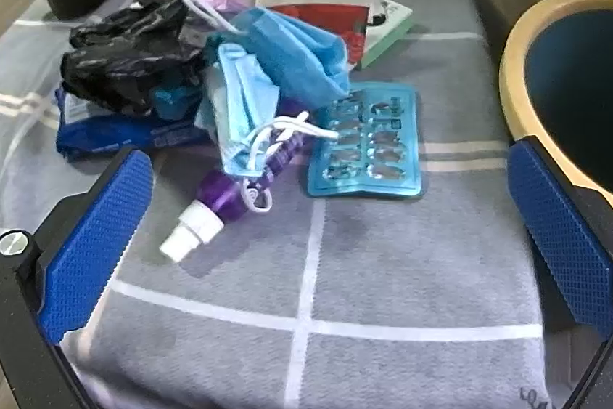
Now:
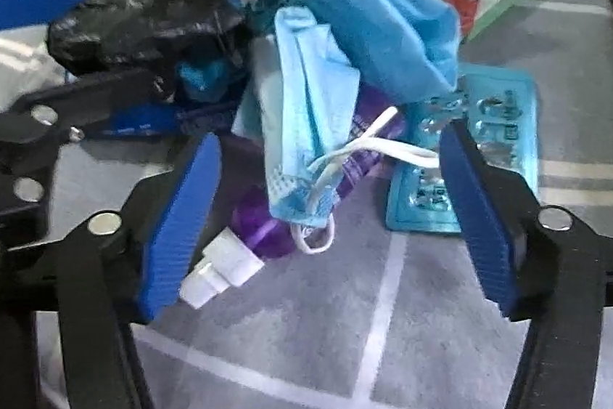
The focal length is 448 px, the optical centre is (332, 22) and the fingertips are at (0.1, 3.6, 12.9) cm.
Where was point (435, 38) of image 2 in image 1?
[330, 60]
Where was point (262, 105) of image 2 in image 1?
[215, 109]
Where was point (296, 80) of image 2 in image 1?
[235, 92]
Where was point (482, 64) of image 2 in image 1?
[376, 81]
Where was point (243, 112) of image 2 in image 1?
[202, 115]
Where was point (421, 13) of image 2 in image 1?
[319, 43]
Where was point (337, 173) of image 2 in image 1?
[271, 158]
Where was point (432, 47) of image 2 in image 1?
[329, 66]
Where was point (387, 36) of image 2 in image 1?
[296, 61]
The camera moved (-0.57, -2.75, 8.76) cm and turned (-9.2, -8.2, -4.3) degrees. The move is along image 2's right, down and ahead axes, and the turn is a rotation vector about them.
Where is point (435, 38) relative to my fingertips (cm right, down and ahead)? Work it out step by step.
Same point in image 1: (330, 60)
Lens distortion: small
With the camera's turn undone = (330, 60) rotated by (9.2, 8.2, 4.3) degrees = (394, -10)
Parallax in y = -10 - 38 = -48 px
Pixels from centre = -10 - 22 = -32 px
Depth = (focal length × move down - pixels from centre × move ahead) / parallax = (448 × (-2.75) - (-32) × 8.76) / (-48) = (-1232 - (-280.32)) / (-48) = -951.68 / (-48) = 19.8 cm
Right of the camera = (x - centre x) × depth / focal length = (435 - 332) × 19.8 / 448 = 4.6 cm
Down from the camera = (y - centre y) × depth / focal length = (38 - 22) × 19.8 / 448 = 0.7 cm
From the fingertips = (right, down, depth) - fingertips = (4.6, 0.7, 19.8) - (0.1, 3.6, 12.9) = (4.5, -2.9, 6.9) cm
Between the fingers? no
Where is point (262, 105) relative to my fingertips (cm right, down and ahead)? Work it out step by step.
Same point in image 1: (215, 109)
Lens distortion: small
With the camera's turn undone = (215, 109) rotated by (9.2, 8.2, 4.3) degrees = (280, 28)
Parallax in y = 28 - 105 = -77 px
Pixels from centre = 28 - 22 = 6 px
Depth = (focal length × move down - pixels from centre × move ahead) / parallax = (448 × (-2.75) - 6 × 8.76) / (-77) = (-1232 - 52.56) / (-77) = -1284.56 / (-77) = 16.7 cm
Right of the camera ≈ -2.7 cm
Down from the camera ≈ 3.2 cm
From the fingertips = (right, down, depth) - fingertips = (-2.7, 3.2, 16.7) - (0.1, 3.6, 12.9) = (-2.8, -0.4, 3.8) cm
Between the fingers? no
